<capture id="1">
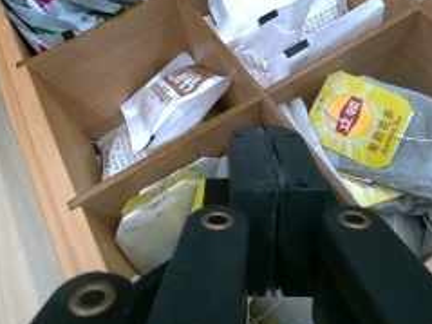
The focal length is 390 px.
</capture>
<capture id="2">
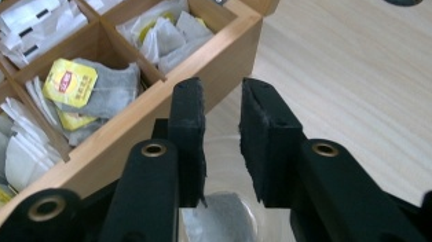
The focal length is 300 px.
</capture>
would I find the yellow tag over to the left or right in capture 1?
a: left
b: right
b
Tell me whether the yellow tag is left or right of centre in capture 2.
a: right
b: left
b
